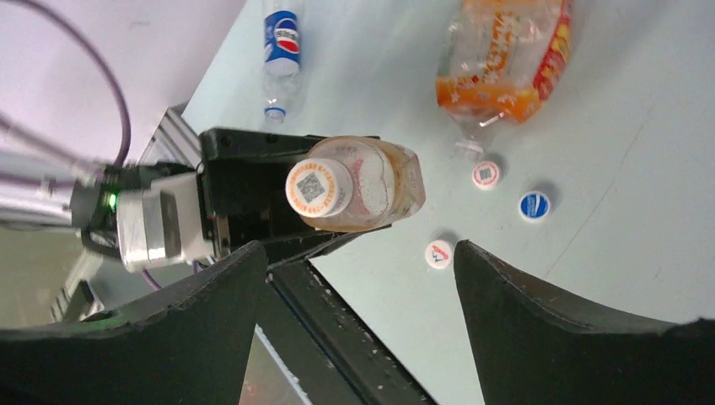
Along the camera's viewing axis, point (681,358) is five centimetres out.
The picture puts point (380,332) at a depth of forty-two centimetres.
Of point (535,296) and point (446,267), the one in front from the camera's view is point (535,296).
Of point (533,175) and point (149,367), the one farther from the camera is point (533,175).
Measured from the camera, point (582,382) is six centimetres away.
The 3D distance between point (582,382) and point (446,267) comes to thirty-three centimetres.
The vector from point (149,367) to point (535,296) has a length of eight centimetres.
